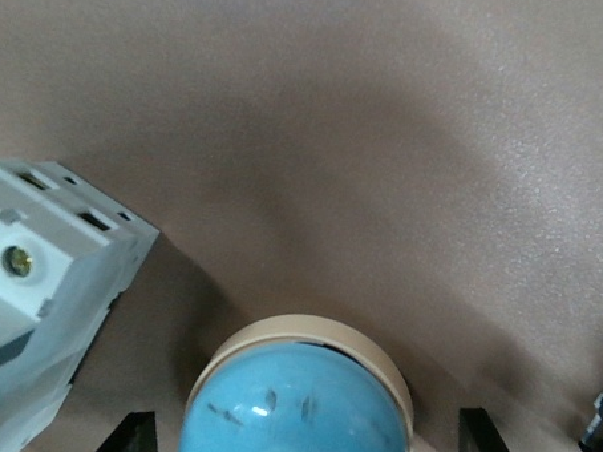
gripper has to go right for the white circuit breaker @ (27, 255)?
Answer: No.
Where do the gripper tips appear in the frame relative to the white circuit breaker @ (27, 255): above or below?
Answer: Below.
